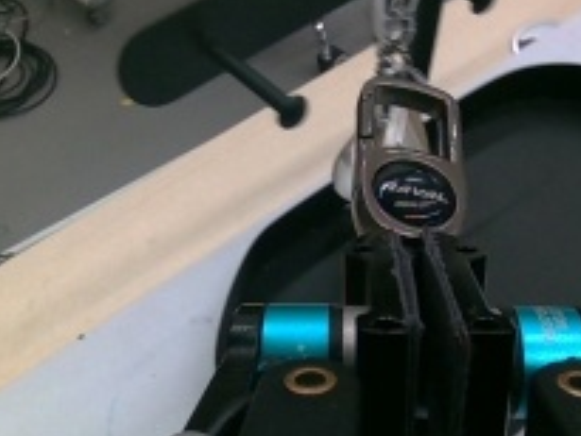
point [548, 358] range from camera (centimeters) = 7.7
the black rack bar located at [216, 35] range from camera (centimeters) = 17.4
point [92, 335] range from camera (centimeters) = 32.9
